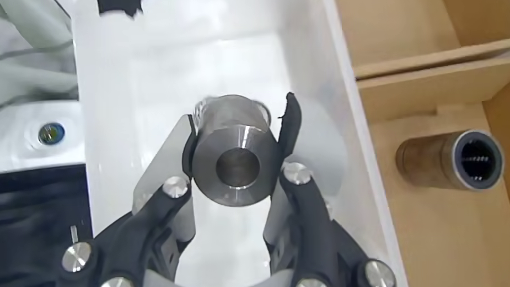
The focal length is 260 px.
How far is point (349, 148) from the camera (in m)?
0.19
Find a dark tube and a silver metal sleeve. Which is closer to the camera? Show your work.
Dark tube: pixel (450, 164), depth ≈ 19.9 cm
Silver metal sleeve: pixel (231, 160), depth ≈ 10.5 cm
Depths: 10.5 < 19.9
Closer to the camera: silver metal sleeve
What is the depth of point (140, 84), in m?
0.28
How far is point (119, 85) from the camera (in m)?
0.28
